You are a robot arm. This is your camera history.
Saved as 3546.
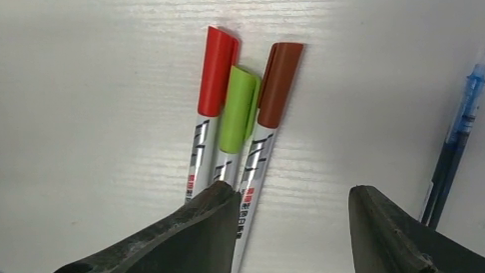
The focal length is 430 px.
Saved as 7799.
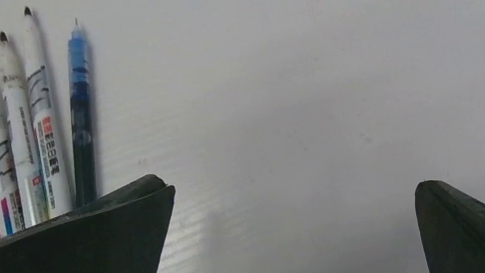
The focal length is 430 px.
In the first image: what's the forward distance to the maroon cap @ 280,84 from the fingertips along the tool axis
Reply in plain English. 6.6 cm ahead.
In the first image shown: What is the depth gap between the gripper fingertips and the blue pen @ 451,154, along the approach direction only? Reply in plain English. About 4.2 cm along the axis.
